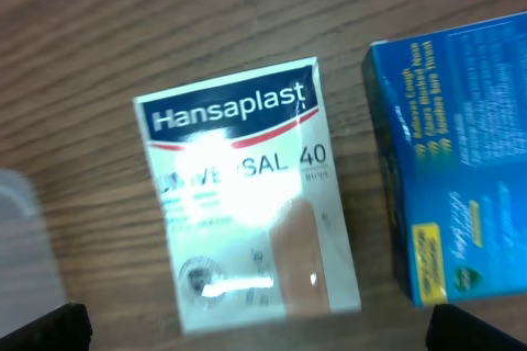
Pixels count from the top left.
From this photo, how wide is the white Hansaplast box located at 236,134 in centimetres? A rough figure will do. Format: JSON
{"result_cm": 7}
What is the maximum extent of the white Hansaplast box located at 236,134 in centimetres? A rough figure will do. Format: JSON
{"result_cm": 10}
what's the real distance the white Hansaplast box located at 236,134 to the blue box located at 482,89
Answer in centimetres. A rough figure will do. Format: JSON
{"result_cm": 10}
